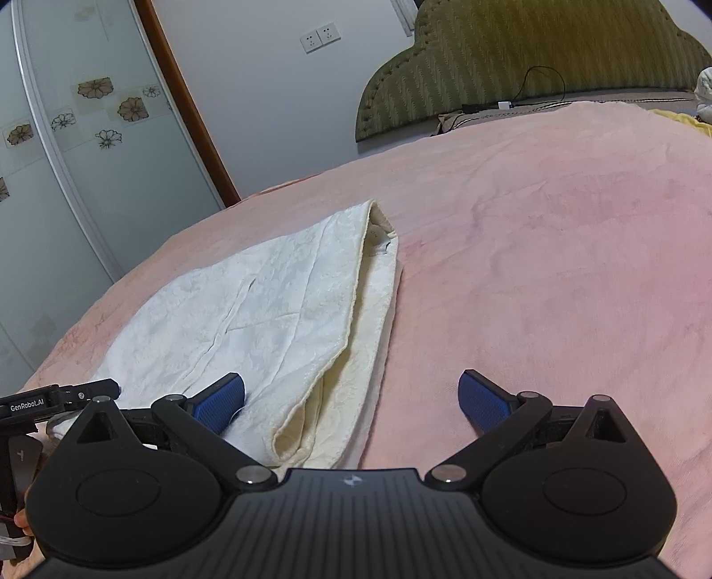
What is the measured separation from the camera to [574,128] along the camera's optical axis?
16.52 inches

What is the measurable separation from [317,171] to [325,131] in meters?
0.21

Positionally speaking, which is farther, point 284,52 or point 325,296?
point 284,52

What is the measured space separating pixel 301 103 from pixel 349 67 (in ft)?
0.95

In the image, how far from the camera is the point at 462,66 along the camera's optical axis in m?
1.08

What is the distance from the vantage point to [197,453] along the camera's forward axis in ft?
0.20

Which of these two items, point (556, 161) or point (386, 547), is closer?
point (386, 547)

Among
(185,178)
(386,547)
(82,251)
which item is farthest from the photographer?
(185,178)

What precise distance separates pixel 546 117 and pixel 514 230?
484mm

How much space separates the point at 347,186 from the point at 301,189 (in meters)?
0.17

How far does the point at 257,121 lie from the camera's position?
4.785 feet

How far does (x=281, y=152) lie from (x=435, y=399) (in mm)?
1657

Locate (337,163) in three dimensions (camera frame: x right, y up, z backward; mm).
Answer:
(-94, 667, -1512)

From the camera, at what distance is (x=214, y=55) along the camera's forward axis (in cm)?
126.1

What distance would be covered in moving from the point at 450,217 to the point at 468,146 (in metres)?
0.29

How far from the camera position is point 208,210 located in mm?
1588

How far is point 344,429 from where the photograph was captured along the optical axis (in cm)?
12.5

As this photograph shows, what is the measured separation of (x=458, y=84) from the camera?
1128 millimetres

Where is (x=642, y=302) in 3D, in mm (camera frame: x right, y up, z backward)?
(158, 0, -133)

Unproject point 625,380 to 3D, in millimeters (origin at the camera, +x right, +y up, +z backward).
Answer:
(121, -35, -110)

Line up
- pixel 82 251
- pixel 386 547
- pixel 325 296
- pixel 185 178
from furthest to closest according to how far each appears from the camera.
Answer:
pixel 185 178 → pixel 82 251 → pixel 325 296 → pixel 386 547

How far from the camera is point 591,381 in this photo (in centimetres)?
12.0

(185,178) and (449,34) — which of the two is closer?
(449,34)
